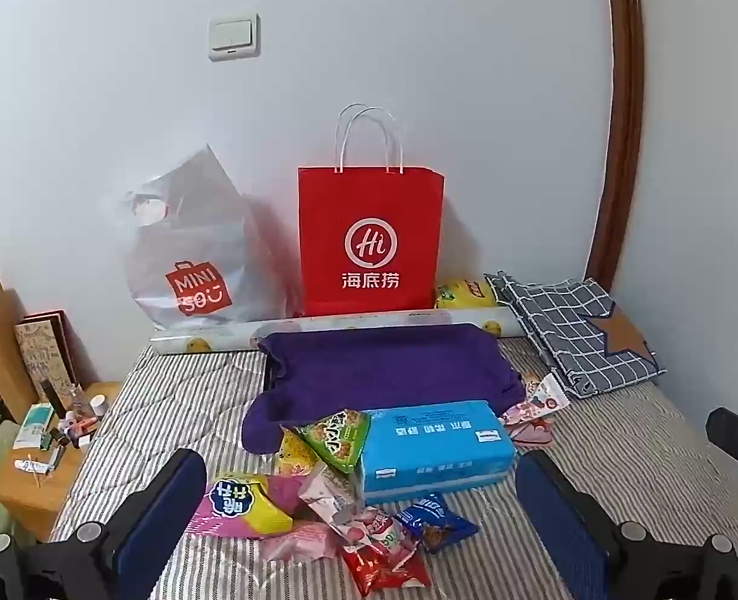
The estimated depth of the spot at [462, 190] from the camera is 68.7 centimeters.
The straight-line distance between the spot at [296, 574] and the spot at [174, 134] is 67.2 centimeters.
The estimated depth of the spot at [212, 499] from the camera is 25.8 centimeters.
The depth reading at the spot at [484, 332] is 59.7 centimeters.
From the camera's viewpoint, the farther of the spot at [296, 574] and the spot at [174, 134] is the spot at [174, 134].
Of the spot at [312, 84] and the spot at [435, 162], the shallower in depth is the spot at [312, 84].
